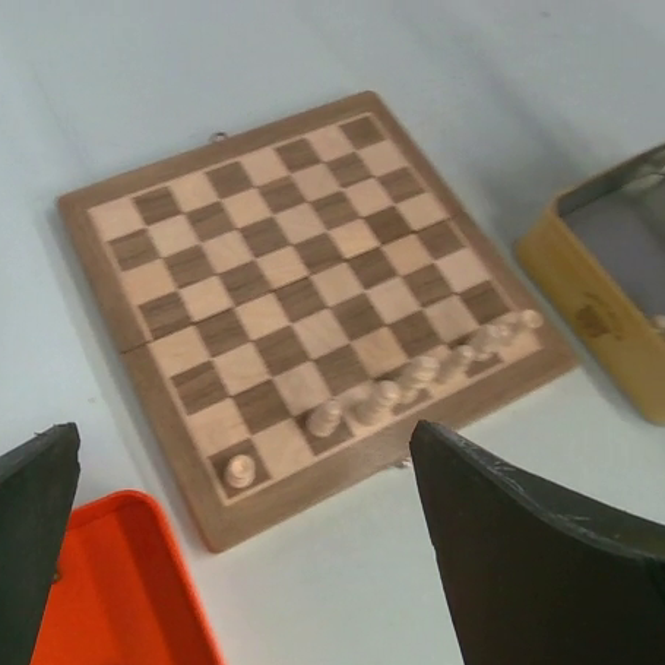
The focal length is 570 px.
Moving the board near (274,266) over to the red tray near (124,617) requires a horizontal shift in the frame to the left.
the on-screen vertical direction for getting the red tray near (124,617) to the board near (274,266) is up
